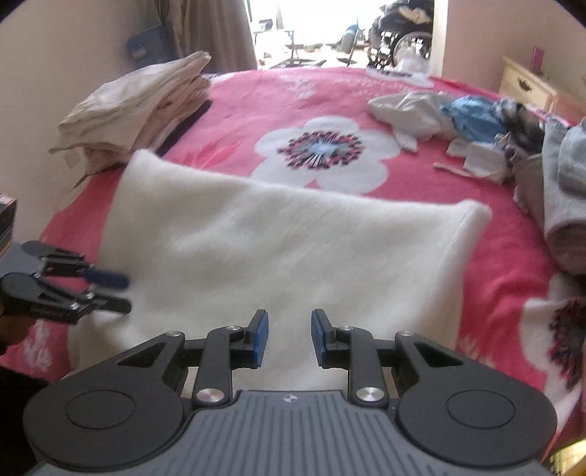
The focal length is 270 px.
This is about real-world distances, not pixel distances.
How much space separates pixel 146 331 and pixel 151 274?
64 mm

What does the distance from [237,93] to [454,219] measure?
24.06 inches

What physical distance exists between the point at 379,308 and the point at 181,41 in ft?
6.048

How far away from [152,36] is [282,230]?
1678 millimetres

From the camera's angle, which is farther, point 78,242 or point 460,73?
point 460,73

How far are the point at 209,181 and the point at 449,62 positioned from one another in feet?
5.574

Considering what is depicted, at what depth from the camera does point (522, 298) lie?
0.747 feet

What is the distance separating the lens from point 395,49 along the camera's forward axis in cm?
154.0

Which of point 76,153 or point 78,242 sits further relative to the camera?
point 76,153

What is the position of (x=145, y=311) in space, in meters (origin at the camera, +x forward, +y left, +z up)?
(0.254, 0.154, -0.063)

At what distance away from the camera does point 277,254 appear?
0.894 feet

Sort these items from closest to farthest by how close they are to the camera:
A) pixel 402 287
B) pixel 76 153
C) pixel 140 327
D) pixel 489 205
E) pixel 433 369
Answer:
pixel 433 369
pixel 402 287
pixel 140 327
pixel 489 205
pixel 76 153

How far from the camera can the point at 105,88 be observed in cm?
43.2

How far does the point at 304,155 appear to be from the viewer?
0.410m

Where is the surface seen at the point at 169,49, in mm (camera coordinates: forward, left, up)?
(1211, 753, 1238)

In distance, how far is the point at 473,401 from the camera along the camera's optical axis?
0.048 m

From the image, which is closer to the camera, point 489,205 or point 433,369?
point 433,369

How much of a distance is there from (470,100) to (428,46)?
5.054 feet

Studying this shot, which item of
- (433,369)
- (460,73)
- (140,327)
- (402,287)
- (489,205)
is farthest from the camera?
(460,73)

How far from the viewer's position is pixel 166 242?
0.944 feet

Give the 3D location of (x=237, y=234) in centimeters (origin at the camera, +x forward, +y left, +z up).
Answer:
(28.9, 5.8, 1.8)

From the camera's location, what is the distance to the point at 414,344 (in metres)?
0.077

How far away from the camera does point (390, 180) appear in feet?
1.178
